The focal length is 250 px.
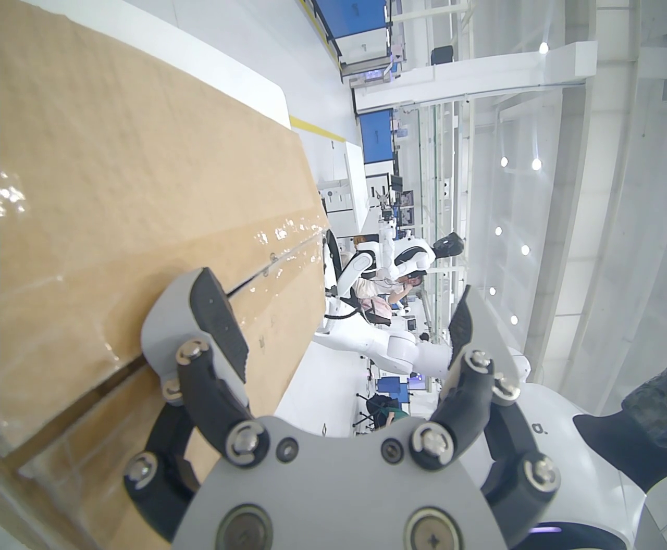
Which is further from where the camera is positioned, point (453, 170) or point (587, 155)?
point (453, 170)

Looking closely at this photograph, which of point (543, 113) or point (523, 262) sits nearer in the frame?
point (543, 113)

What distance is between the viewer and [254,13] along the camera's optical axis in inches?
68.51

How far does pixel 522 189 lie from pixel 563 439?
343.50 inches

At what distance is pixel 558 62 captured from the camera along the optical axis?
5042mm

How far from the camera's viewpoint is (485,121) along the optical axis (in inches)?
275.62

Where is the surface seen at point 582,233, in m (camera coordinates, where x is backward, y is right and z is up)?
(-5.976, 6.158, 1.050)

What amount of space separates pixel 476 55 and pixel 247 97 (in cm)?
855.0

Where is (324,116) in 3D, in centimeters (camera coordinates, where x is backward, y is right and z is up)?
(-365.9, -24.1, 236.1)

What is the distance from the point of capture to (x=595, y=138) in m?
5.282

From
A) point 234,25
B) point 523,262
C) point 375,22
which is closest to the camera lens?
point 234,25

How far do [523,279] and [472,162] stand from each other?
392.4 cm

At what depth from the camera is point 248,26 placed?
1664mm

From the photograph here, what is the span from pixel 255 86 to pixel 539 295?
916.5 centimetres

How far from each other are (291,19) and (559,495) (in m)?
3.804

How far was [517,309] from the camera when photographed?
7799mm

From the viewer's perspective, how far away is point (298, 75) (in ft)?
8.682

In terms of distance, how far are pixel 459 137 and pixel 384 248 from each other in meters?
7.445

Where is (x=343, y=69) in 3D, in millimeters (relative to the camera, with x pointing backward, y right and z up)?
(-5233, 61, 4474)

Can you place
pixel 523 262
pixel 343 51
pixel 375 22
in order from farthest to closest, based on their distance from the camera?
pixel 523 262
pixel 343 51
pixel 375 22

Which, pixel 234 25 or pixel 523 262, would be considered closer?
pixel 234 25

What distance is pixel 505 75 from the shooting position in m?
5.506

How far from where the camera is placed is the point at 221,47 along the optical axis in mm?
1369
